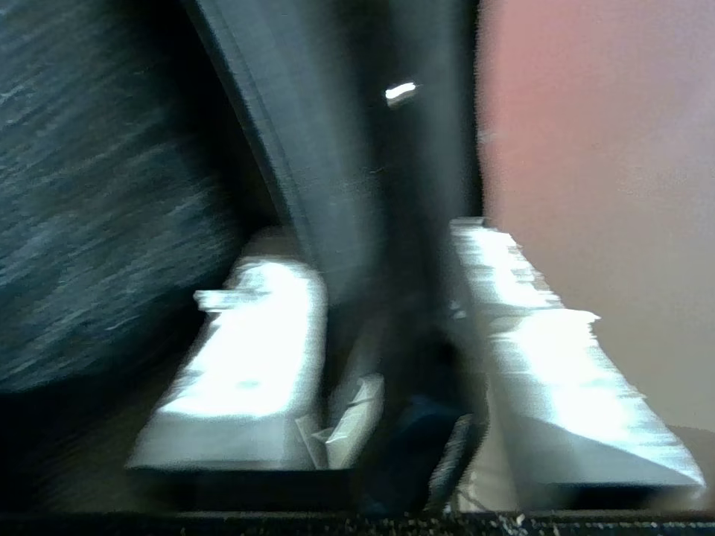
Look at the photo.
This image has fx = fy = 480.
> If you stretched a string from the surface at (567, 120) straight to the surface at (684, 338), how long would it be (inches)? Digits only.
8.2
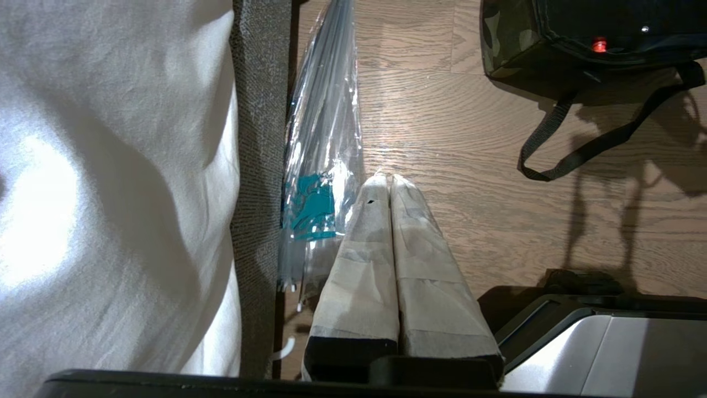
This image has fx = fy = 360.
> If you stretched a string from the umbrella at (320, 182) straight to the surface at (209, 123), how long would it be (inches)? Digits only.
11.5
